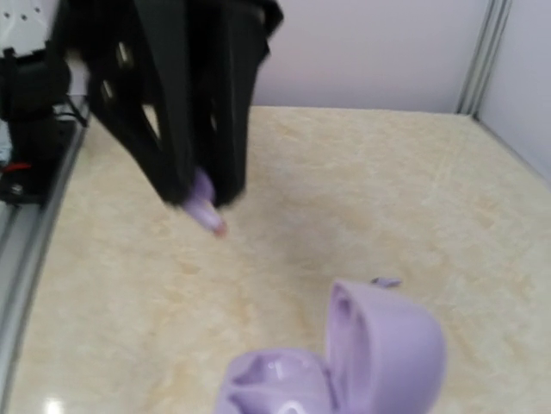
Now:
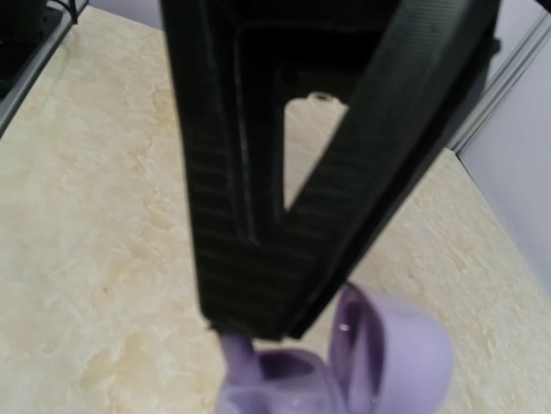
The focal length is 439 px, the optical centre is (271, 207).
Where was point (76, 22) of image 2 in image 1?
[88, 126]
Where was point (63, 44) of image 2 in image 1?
[83, 147]
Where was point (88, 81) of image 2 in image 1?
[109, 172]
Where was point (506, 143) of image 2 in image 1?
[514, 90]
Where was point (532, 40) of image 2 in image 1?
out of view
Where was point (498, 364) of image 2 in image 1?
[539, 306]
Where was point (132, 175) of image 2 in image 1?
[160, 238]
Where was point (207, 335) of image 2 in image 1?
[241, 348]
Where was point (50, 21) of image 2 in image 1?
[66, 132]
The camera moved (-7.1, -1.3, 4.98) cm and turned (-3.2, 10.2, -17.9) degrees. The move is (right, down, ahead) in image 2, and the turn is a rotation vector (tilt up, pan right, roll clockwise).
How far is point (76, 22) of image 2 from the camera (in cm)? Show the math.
Same point in image 1: (88, 126)
Lens distortion: too large to triangulate
Estimated depth ≈ 50.4 cm
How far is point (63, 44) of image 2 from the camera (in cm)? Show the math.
Same point in image 1: (83, 147)
Lens distortion: too large to triangulate
Estimated depth ≈ 46.3 cm
